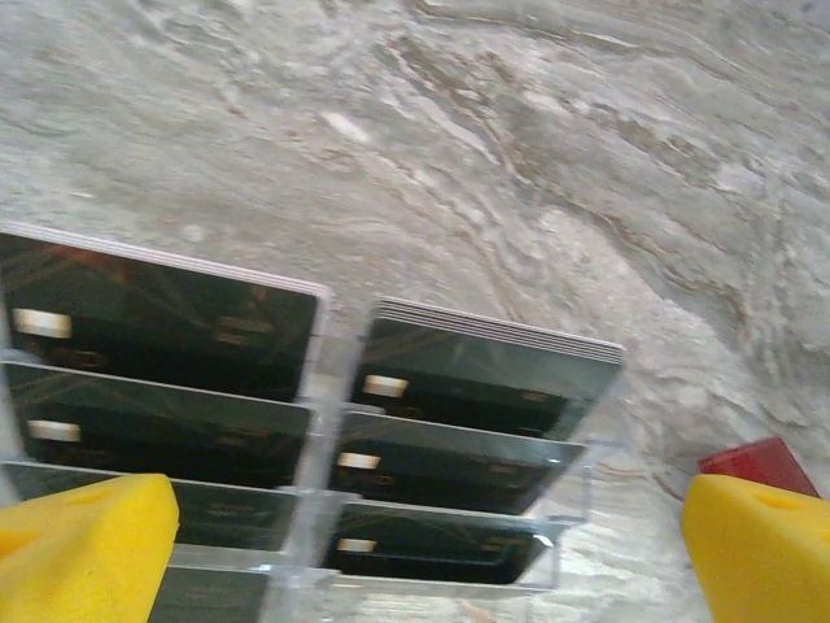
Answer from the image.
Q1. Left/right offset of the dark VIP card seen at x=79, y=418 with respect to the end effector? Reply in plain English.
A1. To line the gripper up with the dark VIP card seen at x=79, y=418, it needs to move 103 millimetres to the left.

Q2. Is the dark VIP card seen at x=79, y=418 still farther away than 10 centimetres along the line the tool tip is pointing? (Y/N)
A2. N

